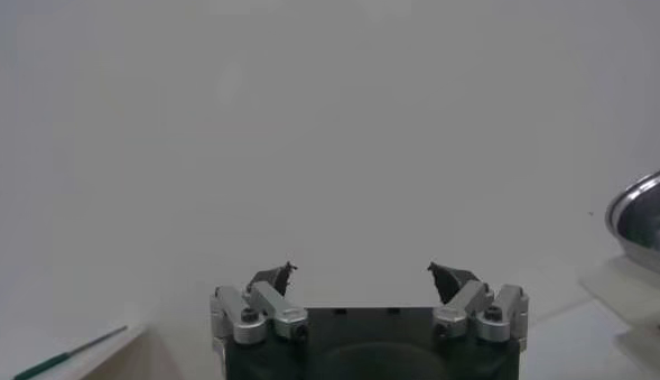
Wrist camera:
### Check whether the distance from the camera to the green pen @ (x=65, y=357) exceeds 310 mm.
Yes.

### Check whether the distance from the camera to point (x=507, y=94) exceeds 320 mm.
Yes.

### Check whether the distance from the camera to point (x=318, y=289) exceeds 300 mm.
Yes.

